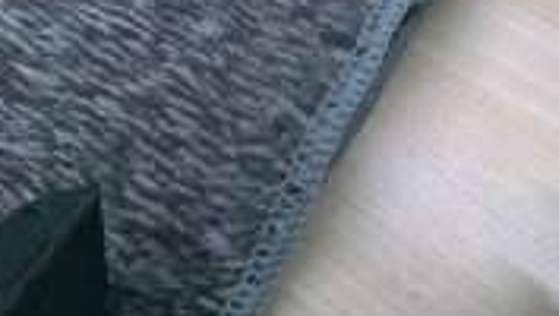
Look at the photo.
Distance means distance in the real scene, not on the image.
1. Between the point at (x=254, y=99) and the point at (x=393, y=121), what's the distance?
Measured point to point, the point at (x=254, y=99) and the point at (x=393, y=121) are 2.8 centimetres apart.
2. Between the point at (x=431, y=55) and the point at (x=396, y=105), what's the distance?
Measured point to point, the point at (x=431, y=55) and the point at (x=396, y=105) are 1.5 centimetres apart.
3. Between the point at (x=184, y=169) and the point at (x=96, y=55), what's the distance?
Measured point to point, the point at (x=184, y=169) and the point at (x=96, y=55) are 2.7 centimetres apart.
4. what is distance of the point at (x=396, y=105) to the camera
The image puts the point at (x=396, y=105) at a depth of 12.2 centimetres.
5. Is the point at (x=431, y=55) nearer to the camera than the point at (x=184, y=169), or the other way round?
Between the point at (x=184, y=169) and the point at (x=431, y=55), the one more in the foreground is the point at (x=184, y=169).
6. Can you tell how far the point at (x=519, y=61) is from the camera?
Measured from the camera, the point at (x=519, y=61) is 13.0 centimetres away.
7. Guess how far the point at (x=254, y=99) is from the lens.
Looking through the camera, the point at (x=254, y=99) is about 10.9 centimetres away.
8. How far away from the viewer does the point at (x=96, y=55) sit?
Seen from the camera, the point at (x=96, y=55) lies at a depth of 11.3 centimetres.
